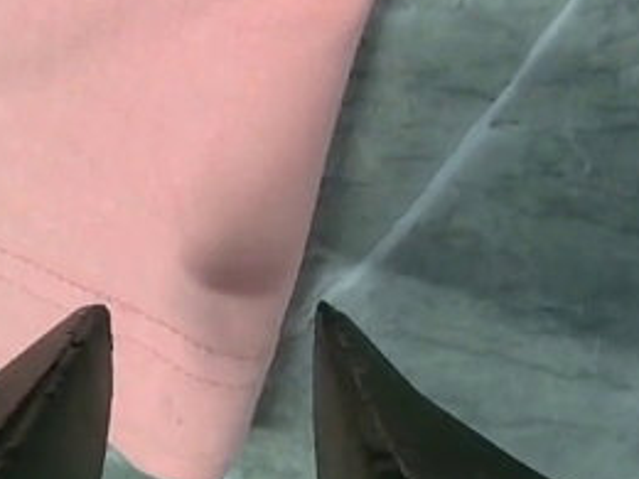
Of the spot at pixel (490, 104) and the spot at pixel (146, 281), the one farther from the camera is the spot at pixel (146, 281).
